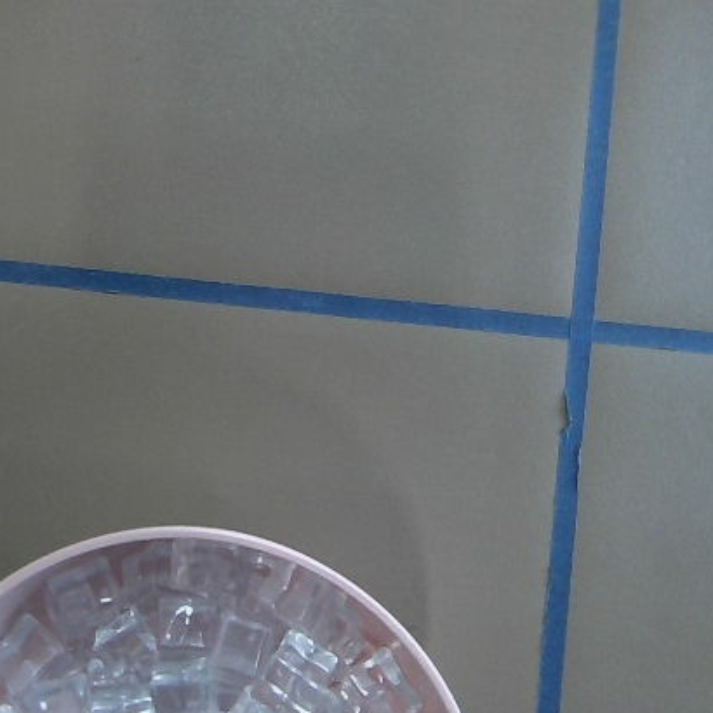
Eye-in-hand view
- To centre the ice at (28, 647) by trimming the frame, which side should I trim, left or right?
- right
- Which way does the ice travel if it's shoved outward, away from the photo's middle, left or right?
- left
